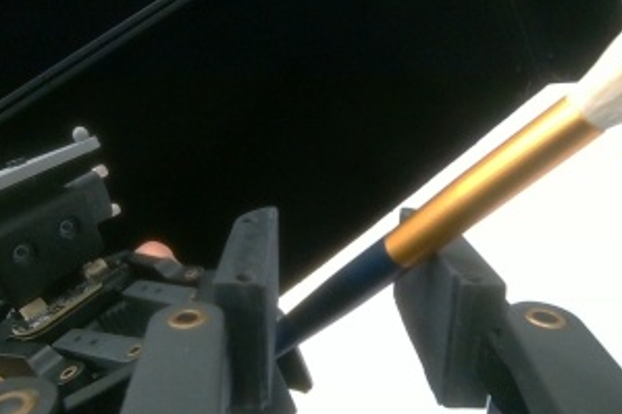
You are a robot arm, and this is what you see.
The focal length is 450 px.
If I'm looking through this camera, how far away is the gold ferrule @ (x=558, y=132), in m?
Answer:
0.062 m.
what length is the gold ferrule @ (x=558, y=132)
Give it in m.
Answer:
0.036 m.
